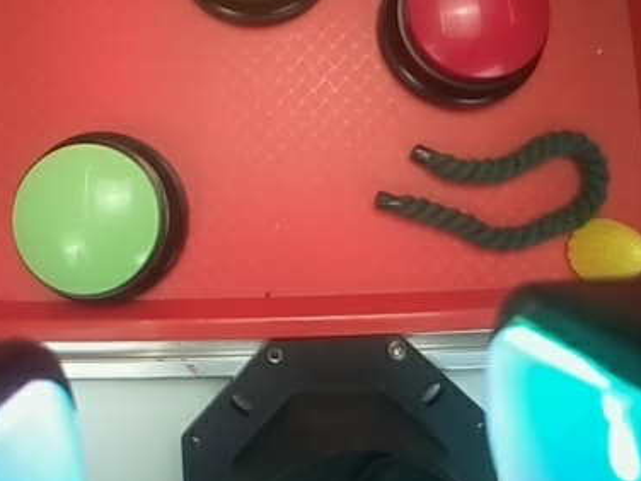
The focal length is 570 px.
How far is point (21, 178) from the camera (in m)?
0.281
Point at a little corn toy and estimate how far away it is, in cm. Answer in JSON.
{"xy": [607, 249], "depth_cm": 26.8}
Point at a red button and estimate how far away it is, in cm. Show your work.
Pixel: (471, 14)
Opposite edges: (398, 13), (549, 13)
Size in pixels = 549 - 398 = 151 px
Real size ≈ 7.3 cm
Distance from the camera = focal length * real size / size in pixels = 570 * 7.3 / 151 = 27.6 cm
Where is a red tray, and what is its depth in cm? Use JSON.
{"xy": [285, 120], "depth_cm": 29.0}
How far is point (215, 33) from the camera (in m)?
0.293
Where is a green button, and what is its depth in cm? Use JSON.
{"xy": [91, 217], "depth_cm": 23.9}
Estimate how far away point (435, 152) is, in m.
0.286
